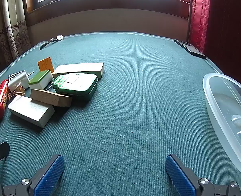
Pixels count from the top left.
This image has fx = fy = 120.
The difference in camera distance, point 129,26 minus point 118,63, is 36.5 cm.
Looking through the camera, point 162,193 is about 8.1 cm away.
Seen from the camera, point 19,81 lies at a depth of 17.0 cm.
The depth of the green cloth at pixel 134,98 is 16.8 cm.
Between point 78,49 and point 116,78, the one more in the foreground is point 116,78.
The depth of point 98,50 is 30.1 cm.
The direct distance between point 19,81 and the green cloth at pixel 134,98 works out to 20.5 cm.
